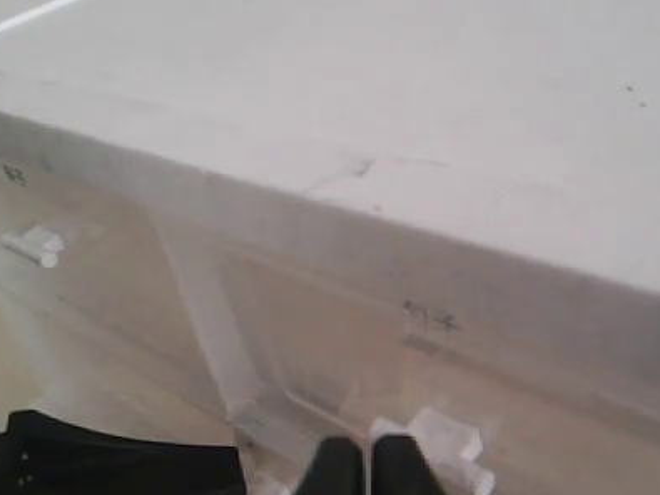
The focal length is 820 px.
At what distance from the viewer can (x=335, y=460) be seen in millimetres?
104

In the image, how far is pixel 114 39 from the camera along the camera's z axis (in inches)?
11.80

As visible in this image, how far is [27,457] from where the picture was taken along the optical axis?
0.754 feet

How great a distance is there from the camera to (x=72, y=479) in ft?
0.764

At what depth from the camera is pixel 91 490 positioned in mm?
233
